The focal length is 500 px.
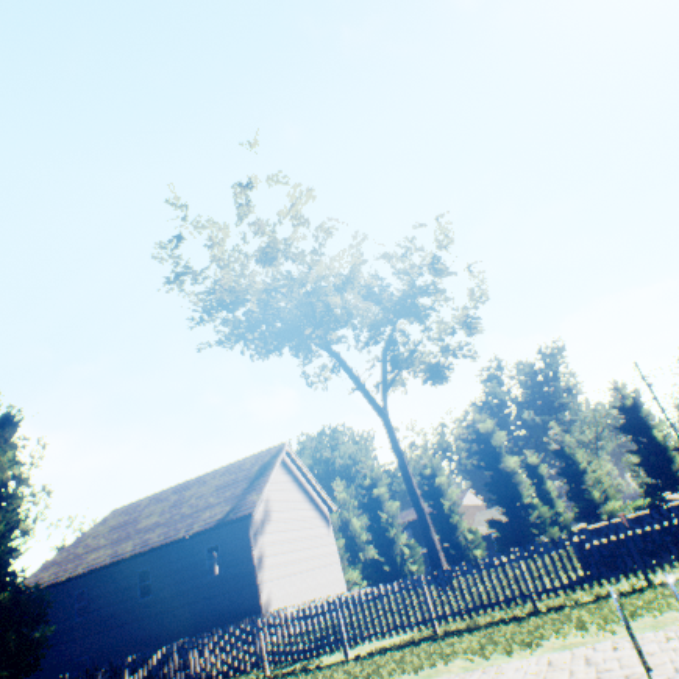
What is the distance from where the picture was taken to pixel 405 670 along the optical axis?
35.1 feet

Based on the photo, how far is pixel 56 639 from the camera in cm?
3180

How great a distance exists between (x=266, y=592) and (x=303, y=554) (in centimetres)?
494

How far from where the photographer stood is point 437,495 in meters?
42.9

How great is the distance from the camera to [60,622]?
32.0 meters

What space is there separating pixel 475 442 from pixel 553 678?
36.6 m

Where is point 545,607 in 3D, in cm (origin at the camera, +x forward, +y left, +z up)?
(1272, -495, -640)

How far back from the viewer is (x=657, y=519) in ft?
40.7

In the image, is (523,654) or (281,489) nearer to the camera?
(523,654)

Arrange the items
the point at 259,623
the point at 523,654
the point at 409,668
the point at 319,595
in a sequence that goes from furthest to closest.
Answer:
the point at 319,595 → the point at 259,623 → the point at 409,668 → the point at 523,654

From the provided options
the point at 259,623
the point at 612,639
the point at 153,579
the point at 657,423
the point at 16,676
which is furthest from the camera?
the point at 657,423

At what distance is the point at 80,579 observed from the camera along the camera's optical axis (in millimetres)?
32252

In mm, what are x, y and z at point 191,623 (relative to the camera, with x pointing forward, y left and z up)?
(28254, 7995, -15137)

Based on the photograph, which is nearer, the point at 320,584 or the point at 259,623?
the point at 259,623

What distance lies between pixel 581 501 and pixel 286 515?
22.1 meters

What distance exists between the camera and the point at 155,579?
98.2 ft

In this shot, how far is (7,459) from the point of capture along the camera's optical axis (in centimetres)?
1935

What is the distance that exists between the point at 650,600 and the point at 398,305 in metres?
20.3

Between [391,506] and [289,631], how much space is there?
3114cm

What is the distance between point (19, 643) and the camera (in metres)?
18.1

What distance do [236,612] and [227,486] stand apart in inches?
295

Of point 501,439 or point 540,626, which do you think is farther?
point 501,439

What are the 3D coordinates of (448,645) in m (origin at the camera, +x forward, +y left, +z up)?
(11.90, -2.44, -6.80)
